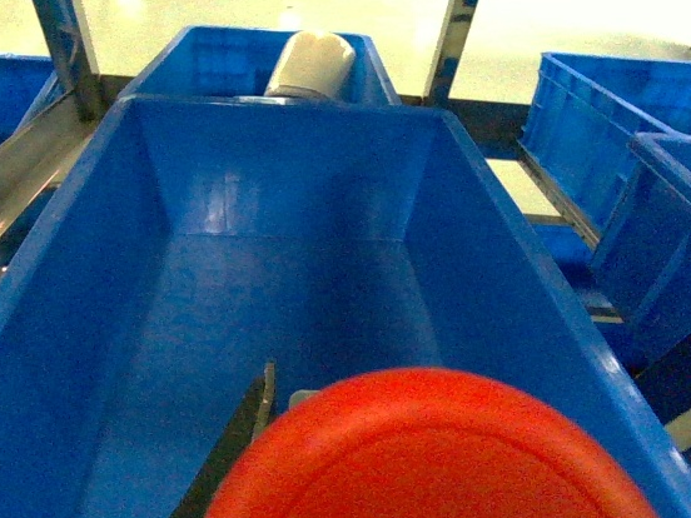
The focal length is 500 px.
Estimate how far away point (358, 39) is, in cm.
85.9
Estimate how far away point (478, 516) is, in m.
0.089
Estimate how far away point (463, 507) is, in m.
0.090
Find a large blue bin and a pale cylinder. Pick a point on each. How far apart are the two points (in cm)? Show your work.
Large blue bin: pixel (54, 284), depth ≈ 33.2 cm
Pale cylinder: pixel (311, 64), depth ≈ 81.1 cm
Gap in the image plane ≈ 39.9 cm
Depth gap = 81.1 − 33.2 = 47.9 cm
Distance = √(gap in the image plane² + depth gap²) = √(39.9² + 47.9²) = 62.3 cm
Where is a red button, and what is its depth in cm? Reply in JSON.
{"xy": [441, 478], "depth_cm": 9.1}
